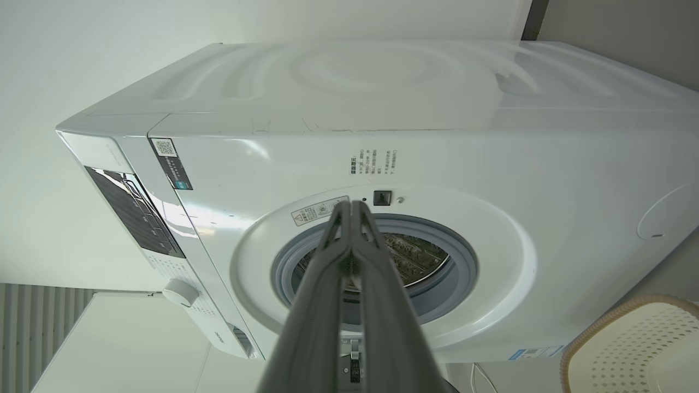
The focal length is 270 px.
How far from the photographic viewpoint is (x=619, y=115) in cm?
28.6

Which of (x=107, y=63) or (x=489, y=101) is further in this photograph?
(x=107, y=63)

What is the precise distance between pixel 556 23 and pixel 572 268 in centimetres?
62.8

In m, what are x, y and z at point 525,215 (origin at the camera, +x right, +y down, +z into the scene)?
(0.219, 0.028, 0.327)

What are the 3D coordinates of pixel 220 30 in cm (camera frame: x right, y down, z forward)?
(-34.6, -44.2, 72.3)

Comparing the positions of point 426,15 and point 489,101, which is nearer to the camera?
point 489,101

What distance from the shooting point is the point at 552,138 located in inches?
10.41

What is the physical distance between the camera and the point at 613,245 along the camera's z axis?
1.211 ft

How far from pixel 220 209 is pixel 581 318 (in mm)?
680

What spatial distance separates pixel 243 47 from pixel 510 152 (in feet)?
2.00

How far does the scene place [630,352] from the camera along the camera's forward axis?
1.375 feet

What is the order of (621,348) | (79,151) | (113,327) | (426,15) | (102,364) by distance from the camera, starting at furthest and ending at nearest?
(113,327)
(102,364)
(426,15)
(621,348)
(79,151)

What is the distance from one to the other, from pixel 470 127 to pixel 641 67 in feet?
1.61

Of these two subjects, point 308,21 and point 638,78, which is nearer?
point 638,78

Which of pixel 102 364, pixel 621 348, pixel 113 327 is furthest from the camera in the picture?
pixel 113 327

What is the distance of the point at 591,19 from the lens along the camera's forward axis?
0.55 m

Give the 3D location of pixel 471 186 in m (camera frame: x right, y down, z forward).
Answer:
(0.138, -0.007, 0.299)

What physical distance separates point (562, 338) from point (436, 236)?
0.48m

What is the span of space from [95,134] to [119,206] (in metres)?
0.10

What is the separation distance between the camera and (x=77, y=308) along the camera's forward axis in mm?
1371

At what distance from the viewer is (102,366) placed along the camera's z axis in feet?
3.66

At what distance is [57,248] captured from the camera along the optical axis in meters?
1.23

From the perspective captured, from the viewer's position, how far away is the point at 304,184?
0.30 meters
